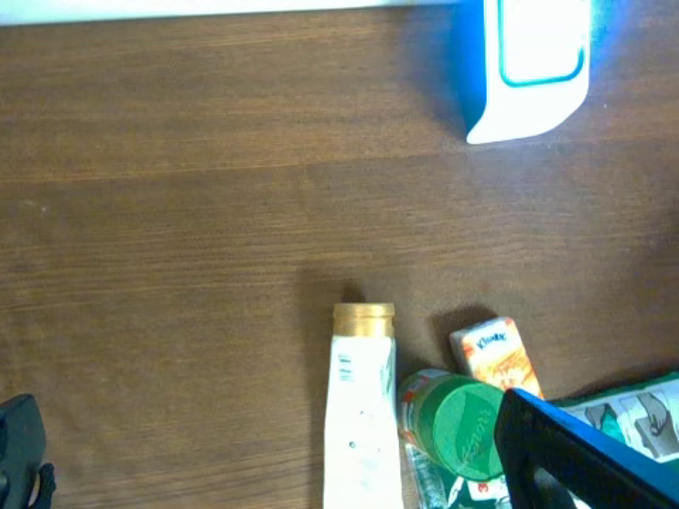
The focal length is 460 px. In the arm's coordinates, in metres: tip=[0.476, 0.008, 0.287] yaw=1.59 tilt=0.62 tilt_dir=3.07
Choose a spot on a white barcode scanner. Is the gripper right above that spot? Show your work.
White barcode scanner: pixel (524, 57)
Where the gripper would land: (247, 350)
Offset right in the image: about 0.214 m
Offset up in the image: about 0.233 m
Image right, in the arm's axes = (cos(yaw), sin(yaw)) = (cos(1.59), sin(1.59)) = (-0.019, 1.000)
Image up, in the arm's axes = (-sin(yaw), cos(yaw)) = (-1.000, -0.019)
Move = offset right * image right + offset up * image up = 0.214 * (-0.019, 1.000) + 0.233 * (-1.000, -0.019) = (-0.237, 0.210) m
New position = tip + move = (0.476, 0.008) + (-0.237, 0.210) = (0.239, 0.218) m
Distance to move = sqrt((-0.237)^2 + 0.210^2) = 0.317 m
Lined up (within 0.02 m)? 0.317 >= 0.02, so no
